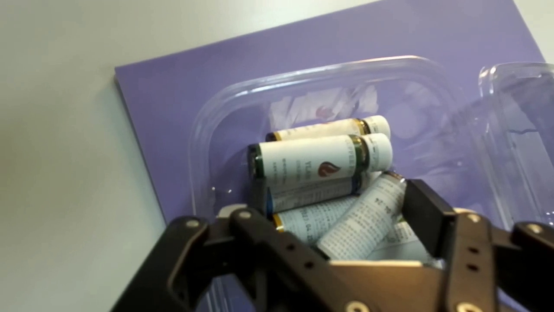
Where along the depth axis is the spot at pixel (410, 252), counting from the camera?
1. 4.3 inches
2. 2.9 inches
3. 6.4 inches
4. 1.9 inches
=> 3.
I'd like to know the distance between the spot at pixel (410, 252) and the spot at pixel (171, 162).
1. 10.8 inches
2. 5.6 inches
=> 2.
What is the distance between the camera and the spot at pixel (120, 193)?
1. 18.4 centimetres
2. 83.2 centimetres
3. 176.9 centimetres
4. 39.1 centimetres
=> 1.
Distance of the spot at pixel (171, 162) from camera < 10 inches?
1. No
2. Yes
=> 2.
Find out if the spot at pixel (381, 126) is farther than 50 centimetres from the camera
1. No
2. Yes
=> 1.
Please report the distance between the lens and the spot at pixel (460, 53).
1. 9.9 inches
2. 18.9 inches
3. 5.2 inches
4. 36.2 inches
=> 1.
